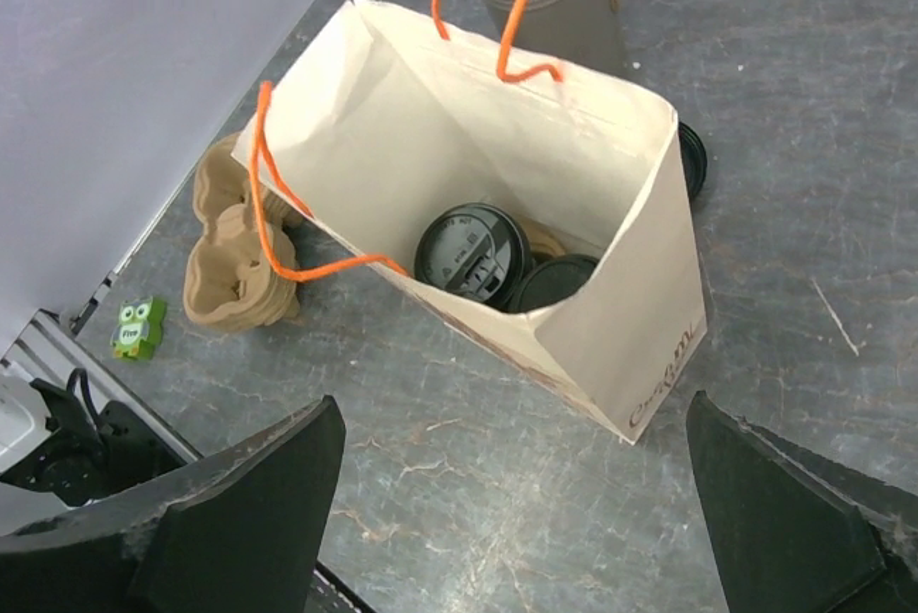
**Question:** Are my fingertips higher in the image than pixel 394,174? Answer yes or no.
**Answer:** no

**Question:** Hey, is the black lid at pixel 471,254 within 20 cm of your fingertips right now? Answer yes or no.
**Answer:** no

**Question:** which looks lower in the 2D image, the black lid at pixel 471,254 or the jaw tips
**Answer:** the jaw tips

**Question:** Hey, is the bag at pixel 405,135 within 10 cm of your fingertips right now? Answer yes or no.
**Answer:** no

